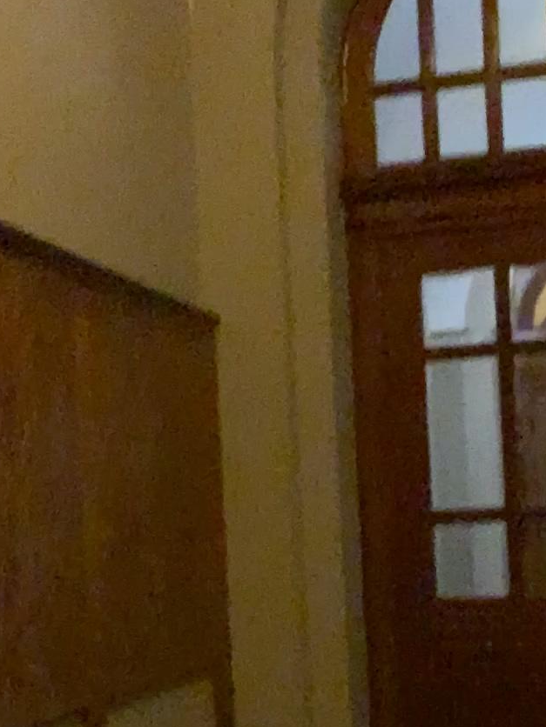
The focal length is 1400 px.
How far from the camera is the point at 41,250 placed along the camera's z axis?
413 centimetres

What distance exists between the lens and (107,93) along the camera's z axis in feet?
16.1

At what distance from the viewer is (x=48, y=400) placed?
13.4 ft

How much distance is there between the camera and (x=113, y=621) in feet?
14.4

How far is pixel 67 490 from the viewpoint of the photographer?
4142 millimetres
